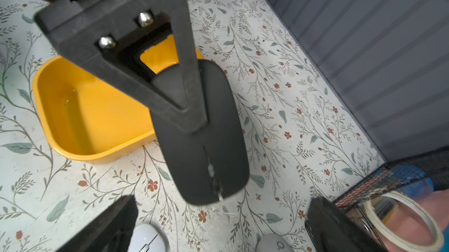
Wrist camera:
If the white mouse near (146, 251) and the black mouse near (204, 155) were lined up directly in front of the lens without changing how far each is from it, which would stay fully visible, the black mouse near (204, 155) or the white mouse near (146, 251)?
The black mouse
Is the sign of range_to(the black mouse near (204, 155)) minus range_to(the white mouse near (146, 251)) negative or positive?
Negative
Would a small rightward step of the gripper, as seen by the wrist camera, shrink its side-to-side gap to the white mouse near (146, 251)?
No
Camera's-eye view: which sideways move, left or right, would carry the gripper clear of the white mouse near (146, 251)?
Right
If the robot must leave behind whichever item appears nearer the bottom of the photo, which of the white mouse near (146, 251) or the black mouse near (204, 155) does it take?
The black mouse
